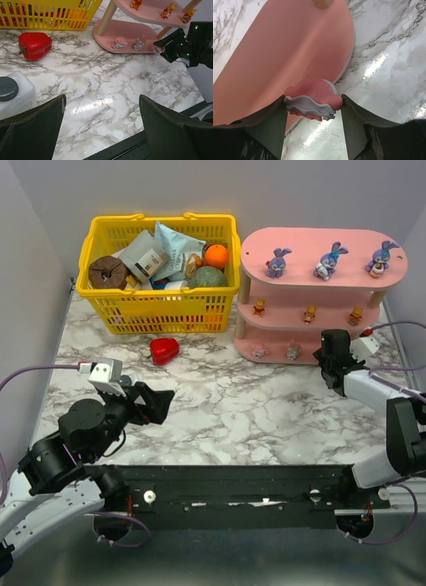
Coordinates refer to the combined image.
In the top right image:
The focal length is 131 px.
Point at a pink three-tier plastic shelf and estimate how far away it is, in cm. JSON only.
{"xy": [276, 50], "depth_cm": 20.7}
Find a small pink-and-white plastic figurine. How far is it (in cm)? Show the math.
Location: (312, 98)
Edges: (284, 92), (342, 104)
Size in the image = sqrt((342 - 284)^2 + (104 - 92)^2) = 59 px
Real size: about 5.9 cm
Distance = focal length * real size / size in the image = 131 * 5.9 / 59 = 13.1 cm
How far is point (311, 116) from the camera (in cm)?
12.4
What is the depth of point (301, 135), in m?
0.218
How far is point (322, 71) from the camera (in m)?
0.176
